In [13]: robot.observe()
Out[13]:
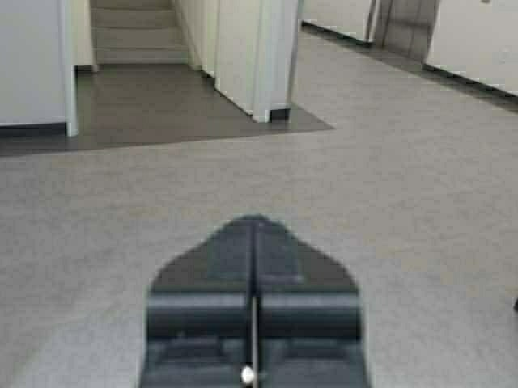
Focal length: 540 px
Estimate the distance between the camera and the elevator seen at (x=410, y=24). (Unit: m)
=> Around 6.54 m
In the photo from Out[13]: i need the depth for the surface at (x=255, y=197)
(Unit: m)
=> Around 2.65 m
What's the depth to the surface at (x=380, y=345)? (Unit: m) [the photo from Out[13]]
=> Around 1.76 m
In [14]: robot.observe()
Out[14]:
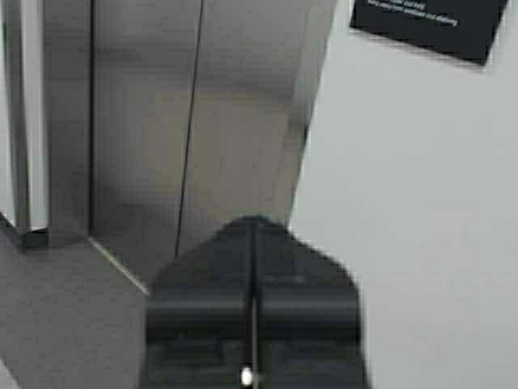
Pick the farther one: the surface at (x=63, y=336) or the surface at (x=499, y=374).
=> The surface at (x=63, y=336)
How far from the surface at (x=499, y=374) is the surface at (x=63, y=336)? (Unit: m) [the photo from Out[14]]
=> Around 1.30 m
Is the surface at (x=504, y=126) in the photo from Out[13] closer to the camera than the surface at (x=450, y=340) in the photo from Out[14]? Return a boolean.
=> False
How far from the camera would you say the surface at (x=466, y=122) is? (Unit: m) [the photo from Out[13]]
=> Around 4.19 m
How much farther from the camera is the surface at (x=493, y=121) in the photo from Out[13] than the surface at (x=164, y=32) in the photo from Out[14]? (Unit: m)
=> 2.85 m
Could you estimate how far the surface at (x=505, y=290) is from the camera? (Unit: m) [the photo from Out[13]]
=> Around 2.11 m
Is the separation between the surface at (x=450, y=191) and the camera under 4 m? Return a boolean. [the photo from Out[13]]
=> True
